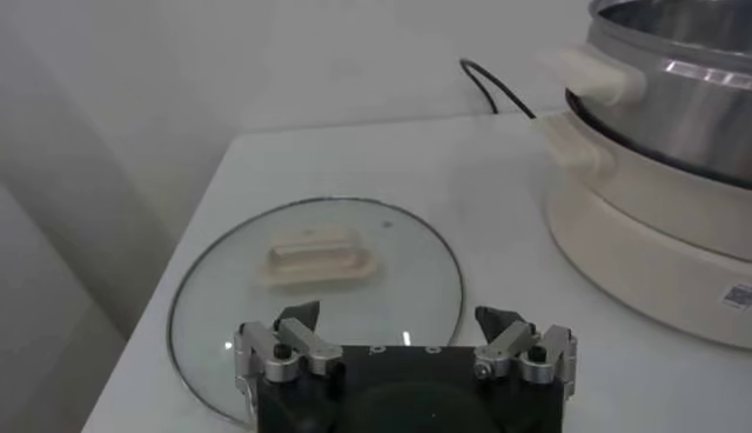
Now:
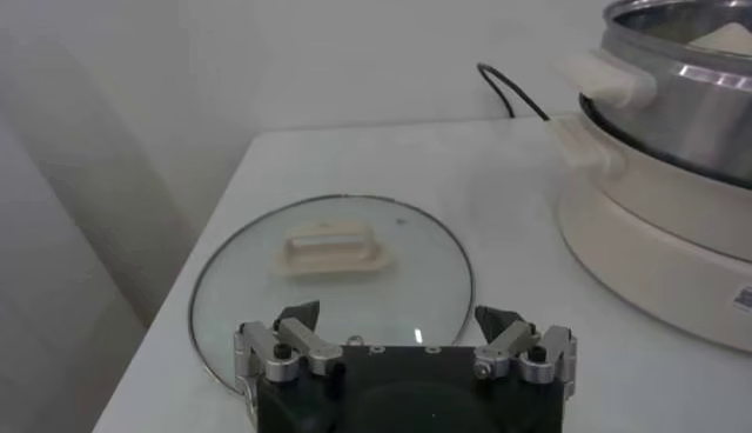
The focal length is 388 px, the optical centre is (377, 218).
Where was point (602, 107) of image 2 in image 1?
[590, 105]
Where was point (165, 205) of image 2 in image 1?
[142, 211]
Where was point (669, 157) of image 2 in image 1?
[659, 155]
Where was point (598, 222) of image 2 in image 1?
[587, 221]
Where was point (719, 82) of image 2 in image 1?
[706, 78]
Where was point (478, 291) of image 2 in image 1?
[469, 293]
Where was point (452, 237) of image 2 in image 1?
[440, 238]
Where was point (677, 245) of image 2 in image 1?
[668, 243]
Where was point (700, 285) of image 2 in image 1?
[691, 283]
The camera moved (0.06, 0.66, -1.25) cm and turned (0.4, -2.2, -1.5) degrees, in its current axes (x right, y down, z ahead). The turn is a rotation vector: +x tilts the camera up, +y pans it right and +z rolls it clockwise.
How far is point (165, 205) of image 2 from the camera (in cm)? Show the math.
Match in image 1: (142, 211)
Lens distortion: small
Corrected for the turn = (142, 211) rotated by (-0.4, 2.2, 1.5) degrees = (162, 208)
Parallax in x = 162 - 165 = -3 px, too small to triangulate
Depth: about 75.6 cm
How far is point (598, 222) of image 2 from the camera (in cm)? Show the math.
Match in image 1: (587, 221)
Lens distortion: small
Corrected for the turn = (587, 221) rotated by (-0.4, 2.2, 1.5) degrees = (607, 230)
Parallax in x = 607 - 598 = 9 px, too small to triangulate
Depth: about 36.2 cm
